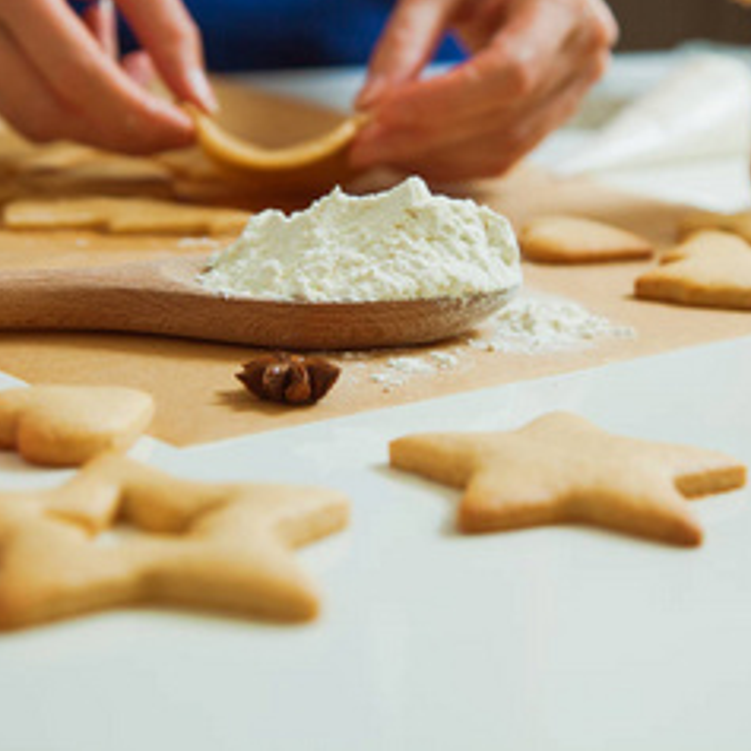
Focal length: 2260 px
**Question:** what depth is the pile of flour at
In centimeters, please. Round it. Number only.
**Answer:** 61

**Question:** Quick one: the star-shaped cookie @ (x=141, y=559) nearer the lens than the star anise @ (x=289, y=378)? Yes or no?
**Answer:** Yes.

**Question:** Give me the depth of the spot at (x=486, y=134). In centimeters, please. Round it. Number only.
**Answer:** 80

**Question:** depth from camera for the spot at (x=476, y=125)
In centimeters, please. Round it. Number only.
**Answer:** 79

